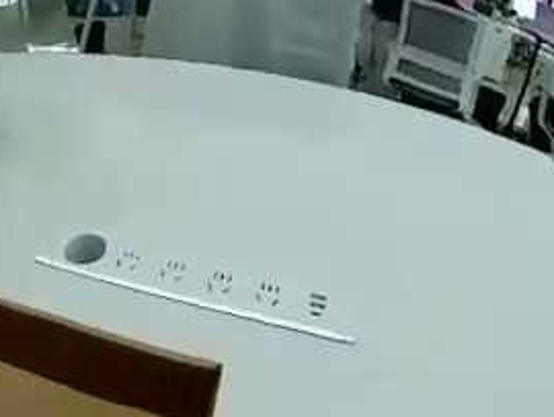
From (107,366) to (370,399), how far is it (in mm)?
192

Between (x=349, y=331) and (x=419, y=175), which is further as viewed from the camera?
(x=419, y=175)

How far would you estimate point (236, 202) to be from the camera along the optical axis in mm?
459

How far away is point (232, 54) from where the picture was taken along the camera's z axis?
89.9cm

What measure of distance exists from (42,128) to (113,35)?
3.105m

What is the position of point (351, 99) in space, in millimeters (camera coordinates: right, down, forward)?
(145, -206, 794)

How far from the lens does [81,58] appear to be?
844 millimetres

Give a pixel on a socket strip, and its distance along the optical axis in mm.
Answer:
[198, 288], 347 mm

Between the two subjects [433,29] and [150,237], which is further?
[433,29]

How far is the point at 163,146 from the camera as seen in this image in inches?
21.17

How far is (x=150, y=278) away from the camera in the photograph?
0.348 meters

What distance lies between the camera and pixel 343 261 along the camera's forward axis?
40.6cm

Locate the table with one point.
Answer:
[433,278]

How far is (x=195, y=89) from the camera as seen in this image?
2.377ft

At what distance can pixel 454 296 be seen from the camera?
39.2 cm

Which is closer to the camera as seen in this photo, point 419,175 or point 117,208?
point 117,208

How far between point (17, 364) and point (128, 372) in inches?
2.79

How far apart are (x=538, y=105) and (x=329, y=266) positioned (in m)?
2.774

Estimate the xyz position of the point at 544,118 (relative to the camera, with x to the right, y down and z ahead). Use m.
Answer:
(1.731, -0.620, 2.349)
